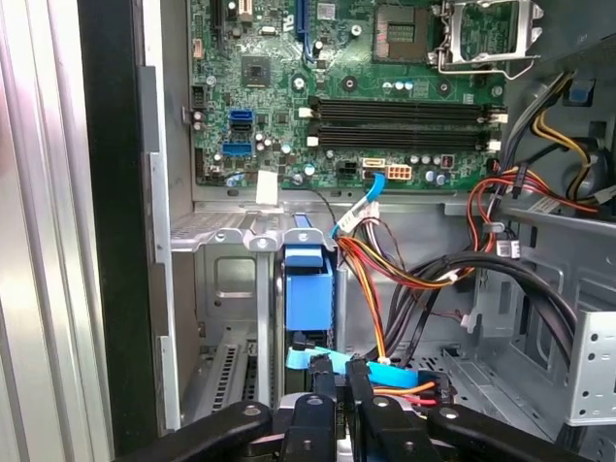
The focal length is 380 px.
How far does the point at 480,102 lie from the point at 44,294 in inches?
15.95

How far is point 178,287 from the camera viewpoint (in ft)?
0.89

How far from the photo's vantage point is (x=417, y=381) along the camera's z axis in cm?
18.3

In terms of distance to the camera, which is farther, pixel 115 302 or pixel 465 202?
pixel 465 202

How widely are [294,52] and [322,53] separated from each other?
22mm

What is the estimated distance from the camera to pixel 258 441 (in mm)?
101

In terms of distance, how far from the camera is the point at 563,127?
0.33 meters

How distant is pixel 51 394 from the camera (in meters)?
0.34

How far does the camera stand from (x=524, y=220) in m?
0.29

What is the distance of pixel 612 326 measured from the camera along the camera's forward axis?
0.19 meters

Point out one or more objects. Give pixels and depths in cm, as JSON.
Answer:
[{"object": "disk", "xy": [308, 290], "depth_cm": 17.8}]

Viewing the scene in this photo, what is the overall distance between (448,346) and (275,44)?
30.7 centimetres

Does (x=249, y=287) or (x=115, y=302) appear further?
(x=249, y=287)

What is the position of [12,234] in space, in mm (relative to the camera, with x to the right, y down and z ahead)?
(-250, 3, 321)

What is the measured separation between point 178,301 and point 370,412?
194mm

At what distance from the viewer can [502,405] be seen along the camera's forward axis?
10.80 inches

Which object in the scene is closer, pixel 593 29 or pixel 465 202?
pixel 593 29

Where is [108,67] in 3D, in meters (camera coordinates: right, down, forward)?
(-0.074, -0.060, 0.141)
